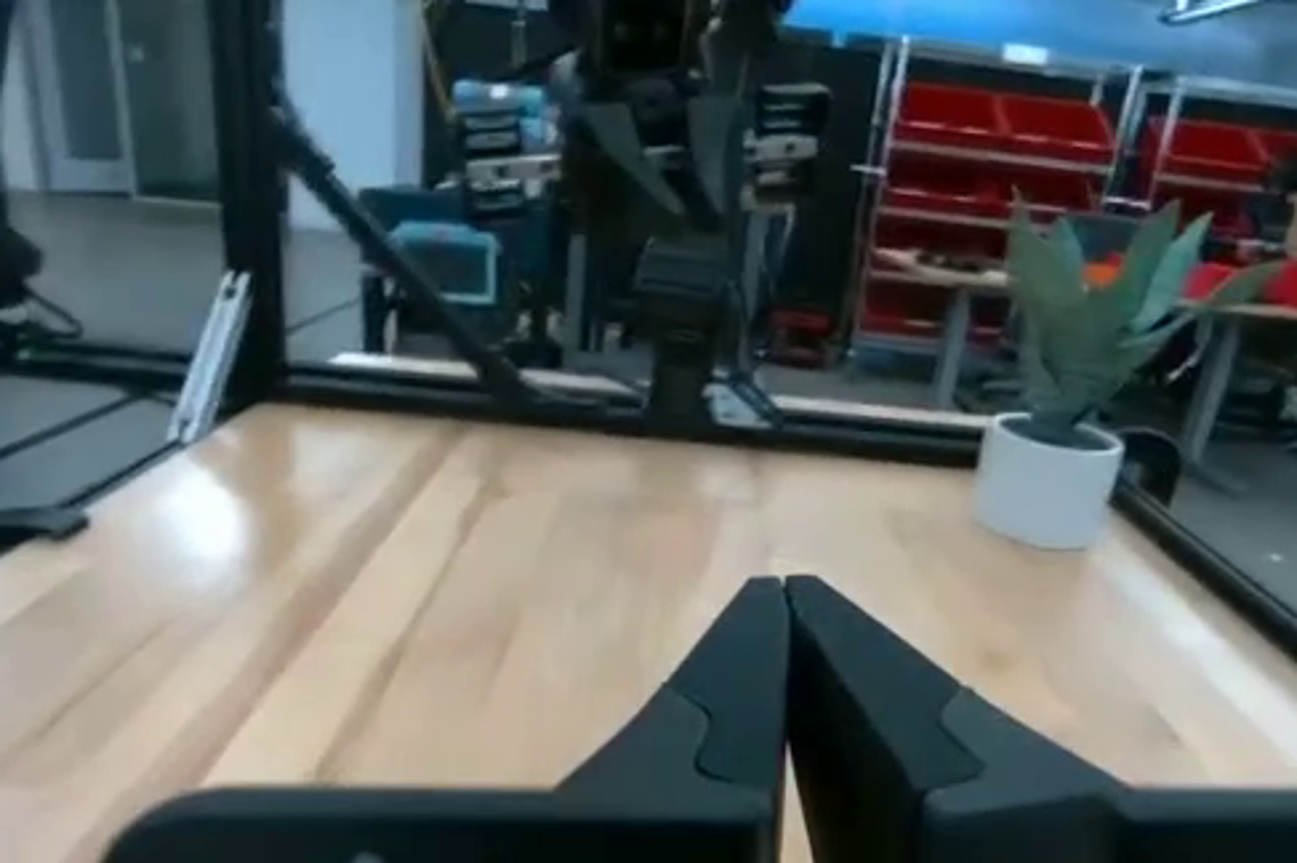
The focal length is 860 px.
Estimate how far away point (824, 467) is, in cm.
71.5
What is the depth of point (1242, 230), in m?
3.827
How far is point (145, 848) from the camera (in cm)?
3.6
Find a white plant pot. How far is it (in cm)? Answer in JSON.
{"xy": [1042, 483], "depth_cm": 59.0}
